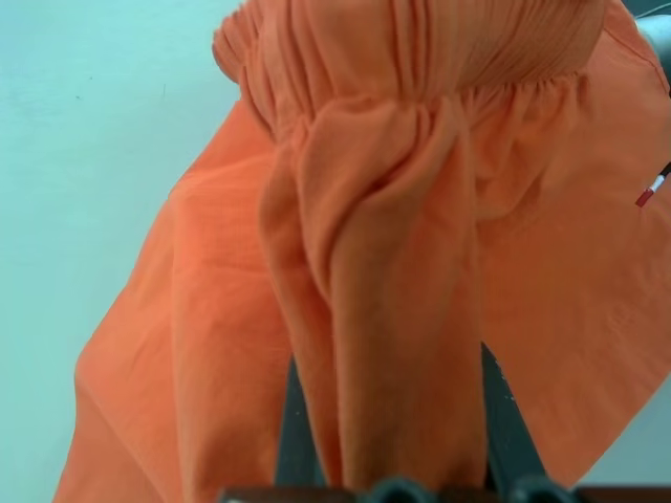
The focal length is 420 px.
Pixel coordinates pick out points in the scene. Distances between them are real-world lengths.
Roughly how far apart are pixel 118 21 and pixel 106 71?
1.92 inches

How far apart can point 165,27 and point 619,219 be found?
0.316 metres

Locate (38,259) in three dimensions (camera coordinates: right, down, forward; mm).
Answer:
(-184, 4, 254)

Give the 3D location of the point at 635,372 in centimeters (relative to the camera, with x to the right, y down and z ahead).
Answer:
(10.2, 4.1, 13.9)

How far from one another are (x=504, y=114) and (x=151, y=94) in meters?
0.252

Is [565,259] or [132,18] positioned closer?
[565,259]

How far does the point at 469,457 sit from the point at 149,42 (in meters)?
0.338

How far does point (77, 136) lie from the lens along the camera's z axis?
11.11 inches

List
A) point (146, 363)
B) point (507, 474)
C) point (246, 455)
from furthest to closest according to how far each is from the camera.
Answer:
1. point (146, 363)
2. point (246, 455)
3. point (507, 474)

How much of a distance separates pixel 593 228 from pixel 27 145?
345mm

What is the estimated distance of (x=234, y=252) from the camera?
107mm

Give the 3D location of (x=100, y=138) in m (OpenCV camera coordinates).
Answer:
(-0.159, -0.077, 0.278)

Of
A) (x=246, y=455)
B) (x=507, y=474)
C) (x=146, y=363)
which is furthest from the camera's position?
(x=146, y=363)

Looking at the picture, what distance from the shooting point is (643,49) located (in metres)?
0.168

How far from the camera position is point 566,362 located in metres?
0.135

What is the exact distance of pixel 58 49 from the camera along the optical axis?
31.5cm

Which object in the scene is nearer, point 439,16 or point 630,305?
point 439,16

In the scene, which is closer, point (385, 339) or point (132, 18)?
point (385, 339)

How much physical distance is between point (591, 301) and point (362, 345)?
0.356 ft

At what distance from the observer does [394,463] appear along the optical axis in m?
0.070

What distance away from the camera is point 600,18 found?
0.361 feet

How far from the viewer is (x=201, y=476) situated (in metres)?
0.083

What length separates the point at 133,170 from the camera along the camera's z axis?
264 millimetres
